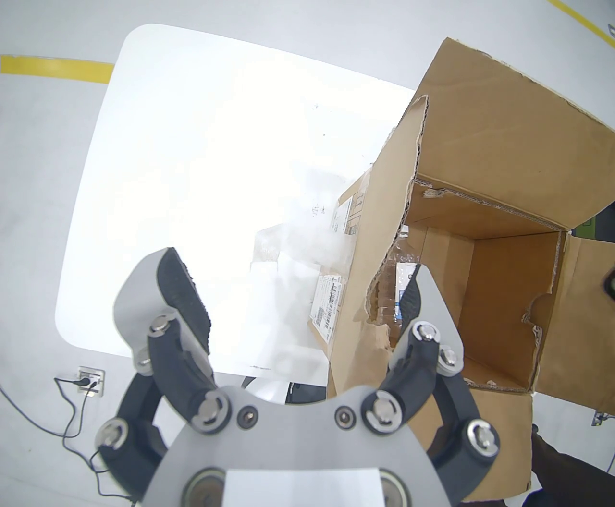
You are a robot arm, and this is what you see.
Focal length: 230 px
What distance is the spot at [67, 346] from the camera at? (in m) 0.894 m
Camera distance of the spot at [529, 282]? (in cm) 32.6 cm
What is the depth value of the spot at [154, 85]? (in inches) 15.0 in
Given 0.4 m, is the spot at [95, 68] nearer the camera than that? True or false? false
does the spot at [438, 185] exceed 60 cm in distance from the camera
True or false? false
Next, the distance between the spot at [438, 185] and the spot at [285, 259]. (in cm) 25.4 cm
